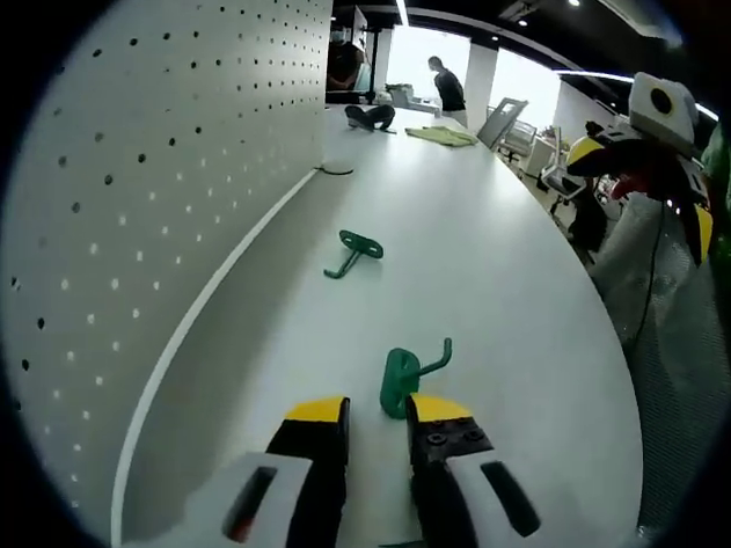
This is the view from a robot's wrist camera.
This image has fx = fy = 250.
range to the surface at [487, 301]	19 cm
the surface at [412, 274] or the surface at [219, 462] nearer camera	the surface at [219, 462]
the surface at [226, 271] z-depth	20 cm
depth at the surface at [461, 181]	40 cm
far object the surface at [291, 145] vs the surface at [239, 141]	the surface at [291, 145]
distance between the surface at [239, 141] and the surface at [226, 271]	12 cm
